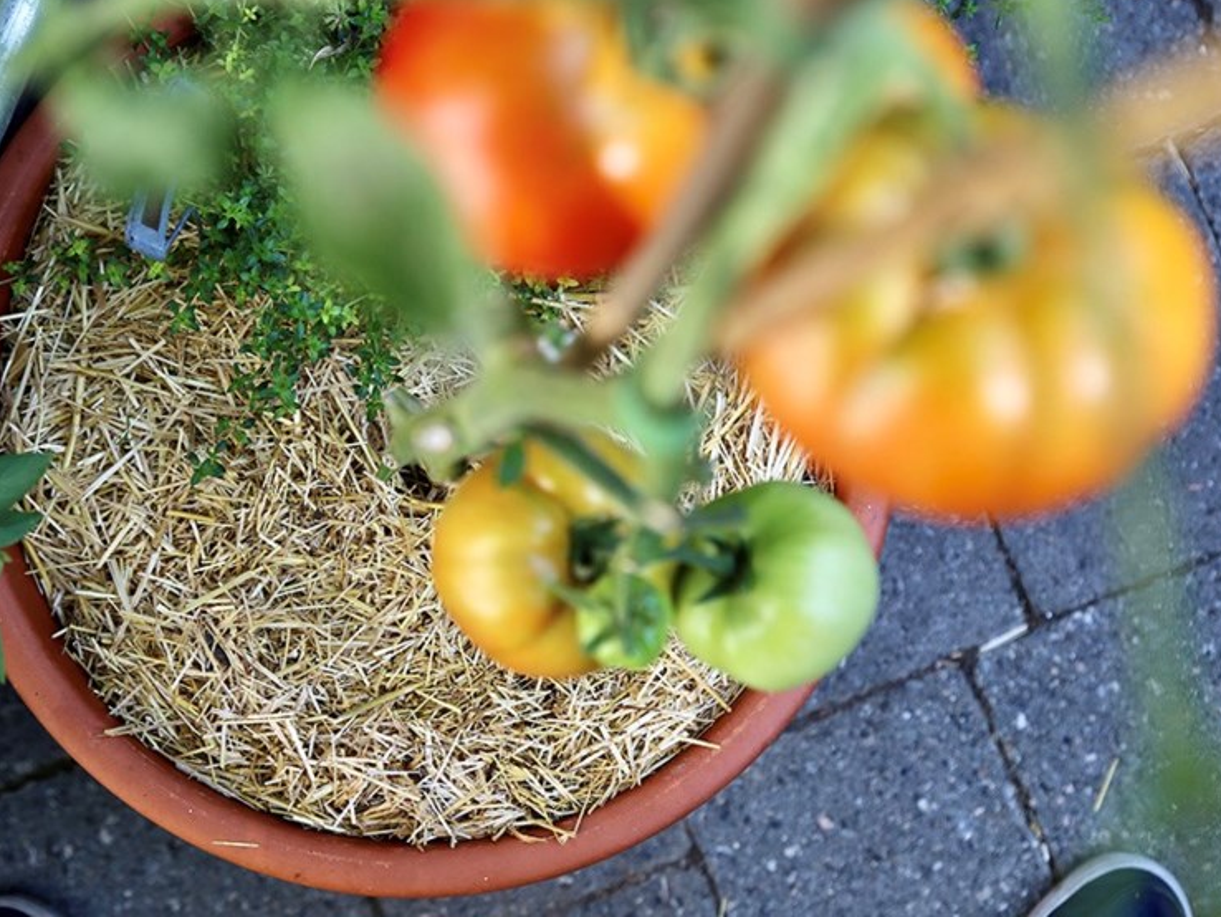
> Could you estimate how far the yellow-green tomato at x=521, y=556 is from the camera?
About 59.4cm
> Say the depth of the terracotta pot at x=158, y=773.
About 81.1cm
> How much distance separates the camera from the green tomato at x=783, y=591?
About 58.2cm
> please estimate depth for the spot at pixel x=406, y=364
About 83.6cm
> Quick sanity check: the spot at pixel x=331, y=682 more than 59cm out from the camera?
Yes
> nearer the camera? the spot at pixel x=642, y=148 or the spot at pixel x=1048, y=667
The spot at pixel x=642, y=148
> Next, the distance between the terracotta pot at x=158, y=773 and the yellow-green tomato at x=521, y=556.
About 26.8cm
